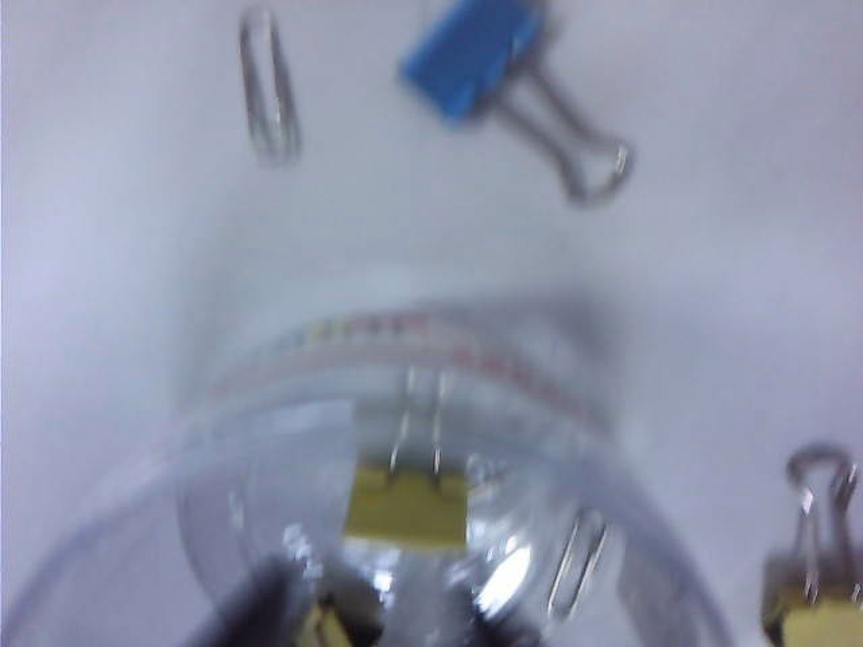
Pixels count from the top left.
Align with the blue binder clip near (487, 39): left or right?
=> Right, no doubt.
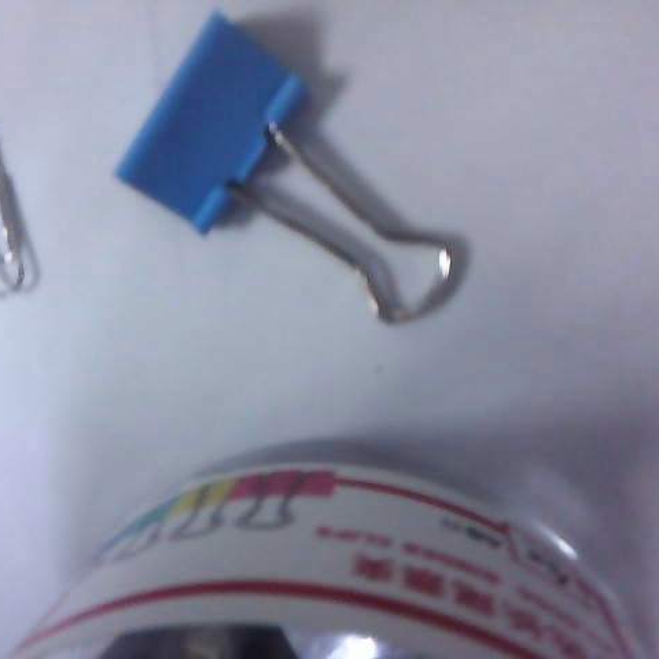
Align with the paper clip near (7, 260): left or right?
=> Left, no doubt.
